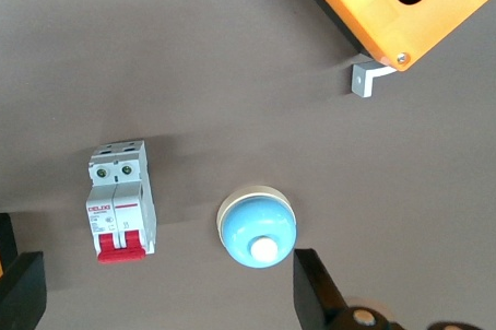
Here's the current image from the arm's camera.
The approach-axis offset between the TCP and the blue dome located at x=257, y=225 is 15.0 cm.
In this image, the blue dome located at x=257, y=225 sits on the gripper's right.
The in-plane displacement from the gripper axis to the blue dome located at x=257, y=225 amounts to 5.8 cm right and 4.9 cm down.
